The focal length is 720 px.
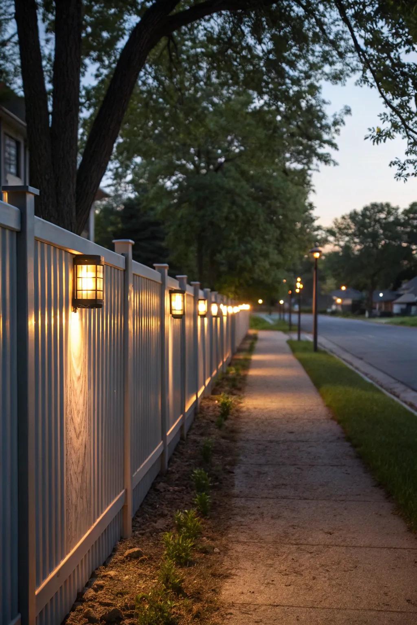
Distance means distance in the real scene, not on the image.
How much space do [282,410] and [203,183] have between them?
16.5m

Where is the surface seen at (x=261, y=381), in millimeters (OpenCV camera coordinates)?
(1302, 1694, 17812)

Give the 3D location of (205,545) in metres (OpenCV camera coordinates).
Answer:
(-0.03, 1.76, 5.47)

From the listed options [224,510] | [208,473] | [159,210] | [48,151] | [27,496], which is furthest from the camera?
[159,210]

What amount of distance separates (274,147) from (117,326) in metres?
11.8

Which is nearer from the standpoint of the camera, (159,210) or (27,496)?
(27,496)

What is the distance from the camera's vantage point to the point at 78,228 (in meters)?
10.1

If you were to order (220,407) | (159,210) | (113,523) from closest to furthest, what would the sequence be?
(113,523) < (220,407) < (159,210)

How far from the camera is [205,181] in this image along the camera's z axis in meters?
27.5

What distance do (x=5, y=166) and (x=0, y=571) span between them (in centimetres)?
2287

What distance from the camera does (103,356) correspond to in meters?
4.96

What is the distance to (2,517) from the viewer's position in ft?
9.65

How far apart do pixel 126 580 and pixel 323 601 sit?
1277mm

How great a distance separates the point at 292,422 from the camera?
11.4m

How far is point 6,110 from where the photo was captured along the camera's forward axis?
2186cm

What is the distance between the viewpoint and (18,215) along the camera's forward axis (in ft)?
9.98

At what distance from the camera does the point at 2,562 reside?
2.95m

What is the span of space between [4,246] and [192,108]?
13.3 m

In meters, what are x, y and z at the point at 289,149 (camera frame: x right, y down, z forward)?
(2.56, -5.16, 22.84)

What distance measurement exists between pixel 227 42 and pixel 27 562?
38.0ft

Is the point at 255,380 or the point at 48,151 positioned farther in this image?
the point at 255,380

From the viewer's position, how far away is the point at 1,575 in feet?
9.61
